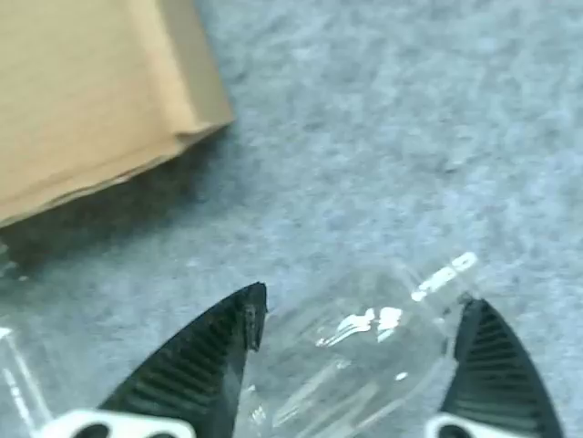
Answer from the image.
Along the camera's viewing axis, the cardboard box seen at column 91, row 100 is 12.0 cm out.
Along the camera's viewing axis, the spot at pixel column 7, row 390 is 15.6 cm out.
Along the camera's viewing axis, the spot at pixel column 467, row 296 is 13.4 cm out.
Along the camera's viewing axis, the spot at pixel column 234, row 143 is 12.3 cm out.
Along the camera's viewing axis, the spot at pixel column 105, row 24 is 11.3 cm out.
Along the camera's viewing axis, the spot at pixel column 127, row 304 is 14.2 cm out.
